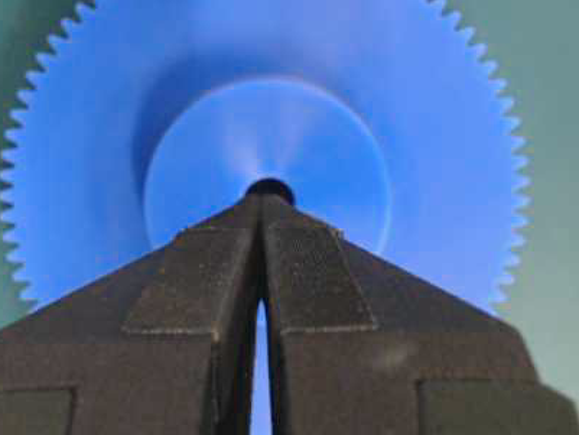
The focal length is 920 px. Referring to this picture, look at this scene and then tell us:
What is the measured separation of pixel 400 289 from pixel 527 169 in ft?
0.424

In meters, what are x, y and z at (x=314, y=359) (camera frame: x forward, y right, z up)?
(0.097, 0.003, -0.015)

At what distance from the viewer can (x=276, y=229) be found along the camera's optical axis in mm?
141

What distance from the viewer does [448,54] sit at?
21.1 centimetres

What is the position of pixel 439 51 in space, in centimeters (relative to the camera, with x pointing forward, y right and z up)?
(21.0, 3.5, 3.8)

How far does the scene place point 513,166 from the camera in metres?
0.216

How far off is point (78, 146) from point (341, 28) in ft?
0.215

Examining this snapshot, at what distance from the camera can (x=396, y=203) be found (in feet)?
0.700

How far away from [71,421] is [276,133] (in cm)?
12.2

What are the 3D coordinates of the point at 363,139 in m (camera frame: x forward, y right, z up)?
(0.204, 0.016, 0.017)

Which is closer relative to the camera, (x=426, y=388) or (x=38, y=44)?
(x=426, y=388)

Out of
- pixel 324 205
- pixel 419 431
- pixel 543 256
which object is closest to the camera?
pixel 419 431

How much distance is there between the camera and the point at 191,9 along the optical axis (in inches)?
8.07

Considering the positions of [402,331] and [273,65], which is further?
[273,65]

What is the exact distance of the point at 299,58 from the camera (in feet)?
0.681

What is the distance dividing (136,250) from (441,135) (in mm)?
75

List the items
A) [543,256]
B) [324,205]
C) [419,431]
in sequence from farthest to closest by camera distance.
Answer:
1. [543,256]
2. [324,205]
3. [419,431]

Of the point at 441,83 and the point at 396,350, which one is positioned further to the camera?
the point at 441,83

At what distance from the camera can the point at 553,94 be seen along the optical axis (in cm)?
22.9

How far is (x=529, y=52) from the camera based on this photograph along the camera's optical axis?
0.227 m

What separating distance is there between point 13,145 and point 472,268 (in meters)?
0.114

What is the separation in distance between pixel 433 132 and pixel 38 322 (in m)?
0.129

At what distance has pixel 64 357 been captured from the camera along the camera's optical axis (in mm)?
93
